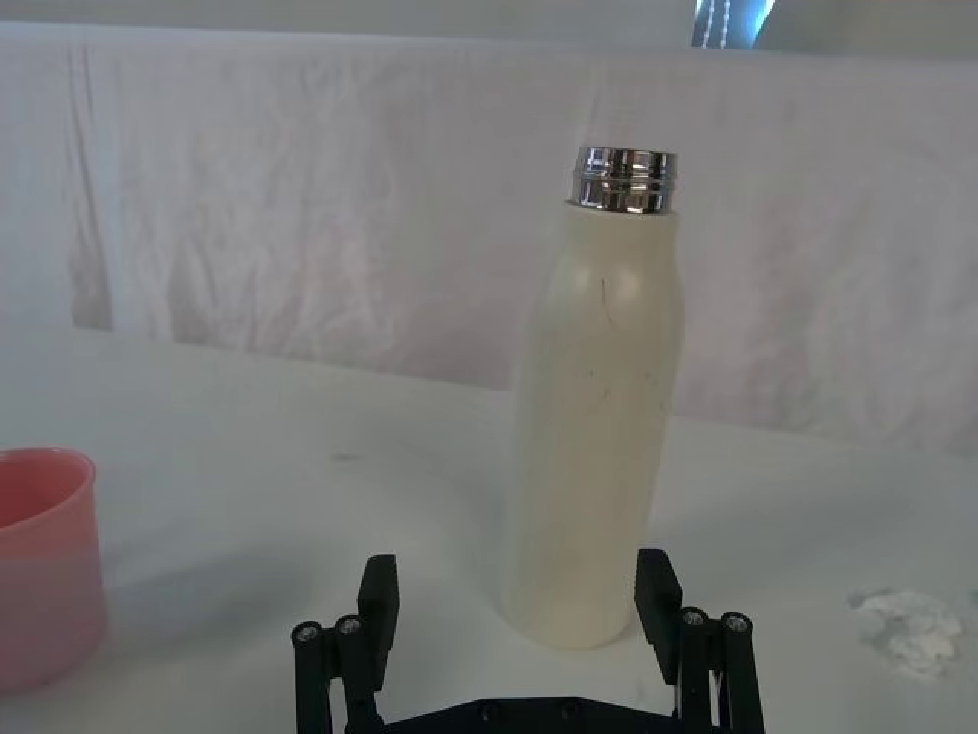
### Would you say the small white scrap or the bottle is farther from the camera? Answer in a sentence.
The small white scrap is further.

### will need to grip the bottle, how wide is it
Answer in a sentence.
My estimate is 6.5 cm.

